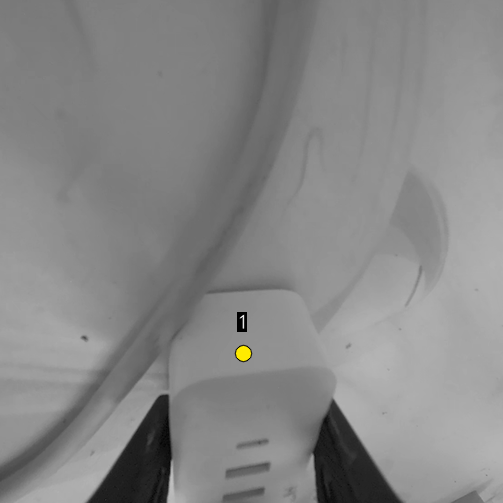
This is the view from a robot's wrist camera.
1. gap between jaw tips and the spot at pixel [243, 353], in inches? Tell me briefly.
About 1.3 inches from the spot at pixel [243, 353].
